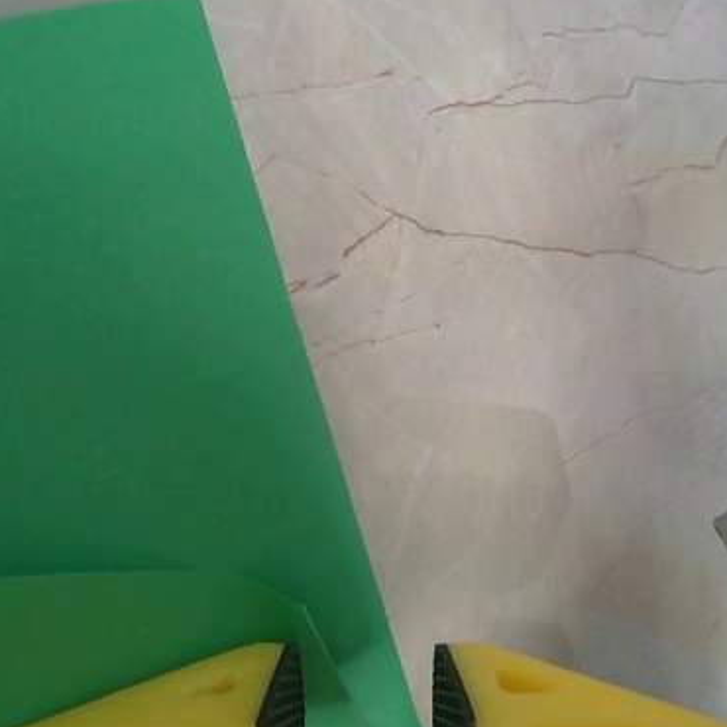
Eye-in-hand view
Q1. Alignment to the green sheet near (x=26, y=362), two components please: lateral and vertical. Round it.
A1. 3 centimeters to the left and 4 centimeters up

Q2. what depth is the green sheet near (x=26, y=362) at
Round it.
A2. 7 centimeters

